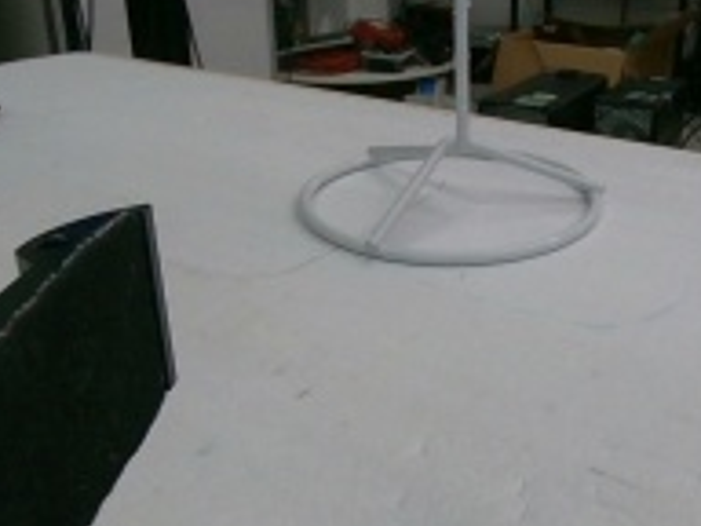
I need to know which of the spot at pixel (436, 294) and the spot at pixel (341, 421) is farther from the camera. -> The spot at pixel (436, 294).
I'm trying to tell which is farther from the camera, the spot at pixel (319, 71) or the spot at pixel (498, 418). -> The spot at pixel (319, 71).
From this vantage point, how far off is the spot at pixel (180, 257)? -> Approximately 32.4 cm.
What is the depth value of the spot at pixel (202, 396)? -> Approximately 23.8 cm.
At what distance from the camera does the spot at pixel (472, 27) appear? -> Approximately 369.2 cm.
